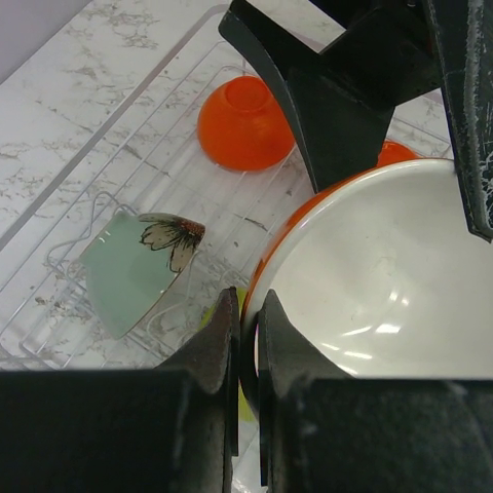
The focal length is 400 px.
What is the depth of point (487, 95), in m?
0.114
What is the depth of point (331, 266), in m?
0.164
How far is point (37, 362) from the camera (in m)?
0.393
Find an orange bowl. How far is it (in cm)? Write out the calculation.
Pixel: (244, 134)
Endpoints: (220, 86), (262, 169)
Apparent size = √((262 - 220)² + (169 - 86)²) = 93 px
Actual size ≈ 9.4 cm
Distance from the camera = focal length × actual size / apparent size = 400 × 9.4 / 93 = 40.4 cm
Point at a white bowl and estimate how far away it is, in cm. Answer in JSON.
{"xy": [381, 276], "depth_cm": 17.1}
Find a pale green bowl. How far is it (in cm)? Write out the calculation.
Pixel: (138, 256)
Endpoints: (93, 308), (172, 215)
Apparent size = √((172 - 93)² + (308 - 215)²) = 122 px
Actual size ≈ 9.8 cm
Distance from the camera = focal length × actual size / apparent size = 400 × 9.8 / 122 = 32.1 cm
